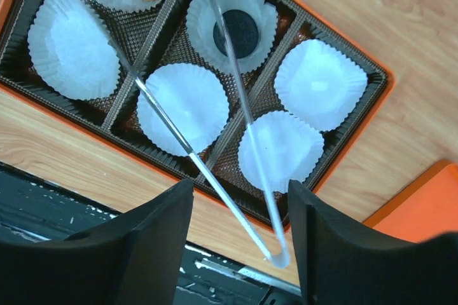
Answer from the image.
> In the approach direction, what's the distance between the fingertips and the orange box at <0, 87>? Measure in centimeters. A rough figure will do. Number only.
11
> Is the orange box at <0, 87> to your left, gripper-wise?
Yes
